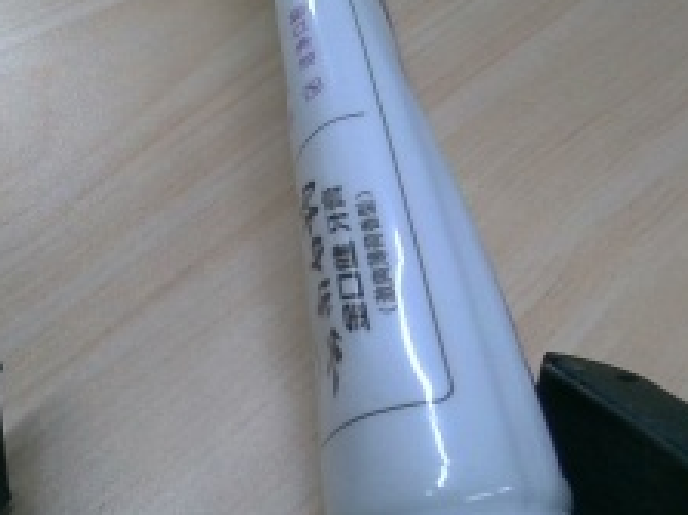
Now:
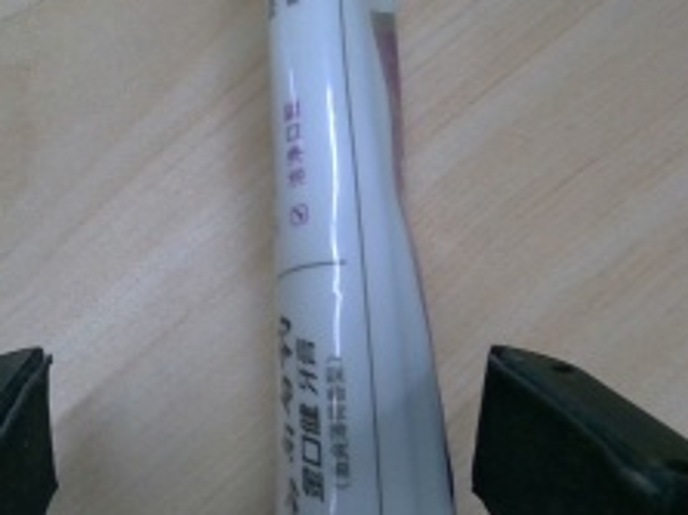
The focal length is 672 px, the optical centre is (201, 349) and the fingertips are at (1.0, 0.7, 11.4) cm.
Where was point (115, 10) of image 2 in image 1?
[132, 26]
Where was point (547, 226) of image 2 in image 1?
[565, 168]
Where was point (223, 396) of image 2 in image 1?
[247, 327]
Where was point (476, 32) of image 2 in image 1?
[464, 29]
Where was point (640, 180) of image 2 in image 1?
[649, 128]
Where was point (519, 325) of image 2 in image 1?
[557, 251]
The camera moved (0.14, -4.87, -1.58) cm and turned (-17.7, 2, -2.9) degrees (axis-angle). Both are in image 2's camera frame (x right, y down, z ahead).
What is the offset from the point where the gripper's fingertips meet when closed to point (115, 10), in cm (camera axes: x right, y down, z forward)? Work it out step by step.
Match in image 1: (132, 26)
Lens distortion: small
Without the rotation = (132, 26) rotated by (17.7, -2, 2.9) degrees = (115, -293)
Shift in y = -293 − 10 = -303 px
Pixels from centre = -293 − 349 = -642 px
Depth = (focal length × move down − pixels from centre × move ahead) ÷ shift = (672 × (-4.87) − (-642) × (-1.58)) ÷ (-303) = (-3272.64 − 1014.36) ÷ (-303) = -4287 ÷ (-303) = 14.1 cm
Right of the camera = (x − centre x) × depth ÷ focal length = (115 − 201) × 14.1 ÷ 672 = -1.8 cm
Down from the camera = (y − centre y) × depth ÷ focal length = (10 − 349) × 14.1 ÷ 672 = -7.1 cm
From the fingertips = (right, down, depth) − fingertips = (-1.8, -7.1, 14.1) − (1.0, 0.7, 11.4) = (-2.8, -7.8, 2.7) cm
If I closed now, would that point be between the fingertips? no
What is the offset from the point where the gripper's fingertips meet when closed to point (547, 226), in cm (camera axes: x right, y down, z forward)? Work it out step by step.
Match in image 1: (565, 168)
Lens distortion: small
Without the rotation = (565, 168) rotated by (17.7, -2, 2.9) degrees = (599, -55)
Shift in y = -55 − 226 = -281 px
Pixels from centre = -55 − 349 = -404 px
Depth = (focal length × move down − pixels from centre × move ahead) ÷ shift = (672 × (-4.87) − (-404) × (-1.58)) ÷ (-281) = (-3272.64 − 638.32) ÷ (-281) = -3910.96 ÷ (-281) = 13.9 cm
Right of the camera = (x − centre x) × depth ÷ focal length = (547 − 201) × 13.9 ÷ 672 = 7.2 cm
Down from the camera = (y − centre y) × depth ÷ focal length = (226 − 349) × 13.9 ÷ 672 = -2.5 cm
From the fingertips = (right, down, depth) − fingertips = (7.2, -2.5, 13.9) − (1.0, 0.7, 11.4) = (6.2, -3.2, 2.5) cm
If I closed now, would that point be between the fingertips? no
